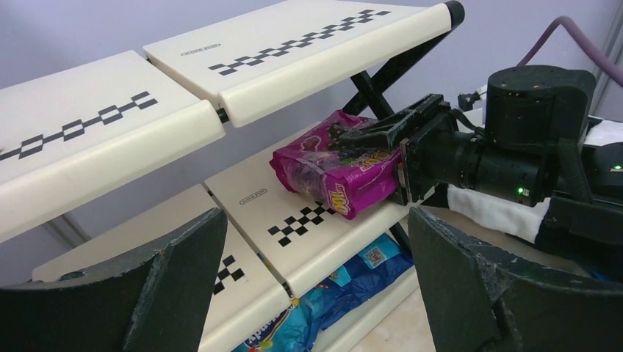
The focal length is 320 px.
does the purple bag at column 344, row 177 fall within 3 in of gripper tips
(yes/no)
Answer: No
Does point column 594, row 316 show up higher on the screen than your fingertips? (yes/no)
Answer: No.
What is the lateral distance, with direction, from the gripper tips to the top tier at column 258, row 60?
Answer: Best guess: 5 cm left.
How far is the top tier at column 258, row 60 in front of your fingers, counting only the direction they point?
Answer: Close to 16 cm.
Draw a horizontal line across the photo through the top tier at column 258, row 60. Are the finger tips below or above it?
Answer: In the photo, the finger tips are below the top tier at column 258, row 60.
